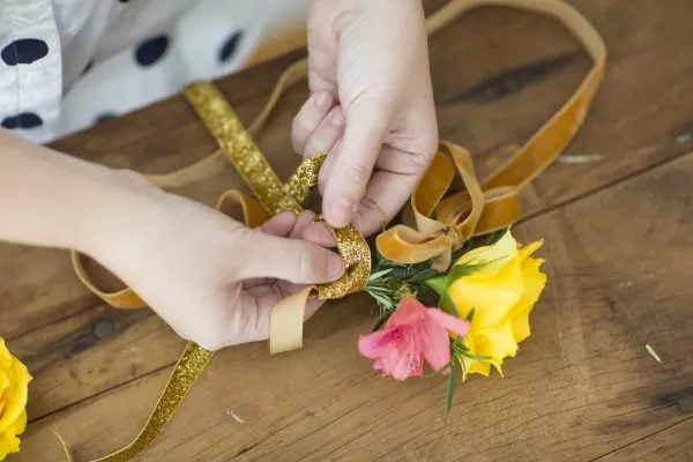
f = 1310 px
need width of the pink flower seen at 412,340
Answer in inches. Roughly is fine. 2
Taking depth into account, what's the distance between the pink flower seen at 412,340 and the floral bundle seen at 453,310, in inches? Roughly is fine. 1
